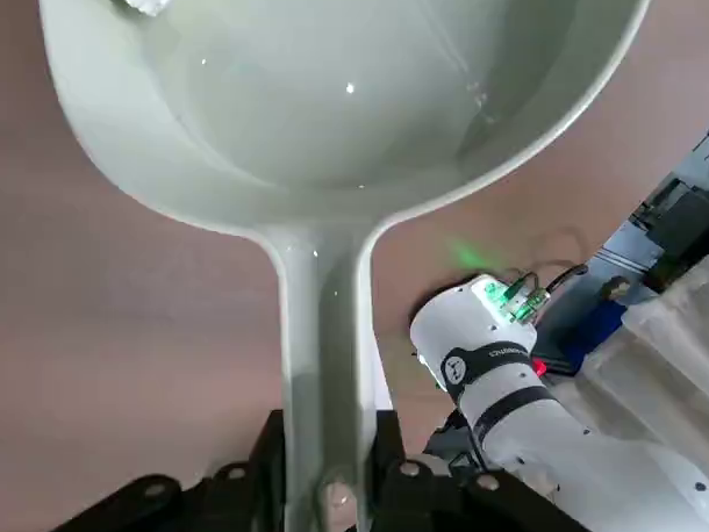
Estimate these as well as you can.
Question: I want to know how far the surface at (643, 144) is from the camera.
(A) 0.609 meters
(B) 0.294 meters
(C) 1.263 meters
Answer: A

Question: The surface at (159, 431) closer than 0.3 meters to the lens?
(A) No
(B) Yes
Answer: A

